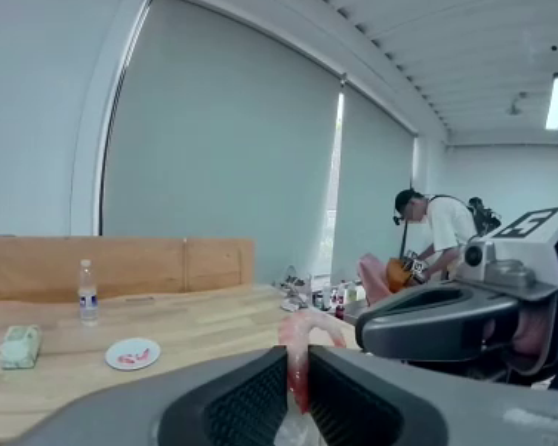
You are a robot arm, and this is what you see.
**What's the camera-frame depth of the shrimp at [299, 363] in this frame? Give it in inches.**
The shrimp at [299, 363] sits about 3.9 inches away.

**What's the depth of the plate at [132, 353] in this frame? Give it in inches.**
The plate at [132, 353] sits about 21.1 inches away.

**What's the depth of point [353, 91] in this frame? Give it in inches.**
Point [353, 91] sits about 86.7 inches away.

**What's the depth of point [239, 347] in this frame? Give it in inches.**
Point [239, 347] sits about 25.7 inches away.

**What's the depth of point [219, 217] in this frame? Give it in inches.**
Point [219, 217] sits about 59.7 inches away.

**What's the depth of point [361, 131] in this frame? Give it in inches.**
Point [361, 131] sits about 91.3 inches away.

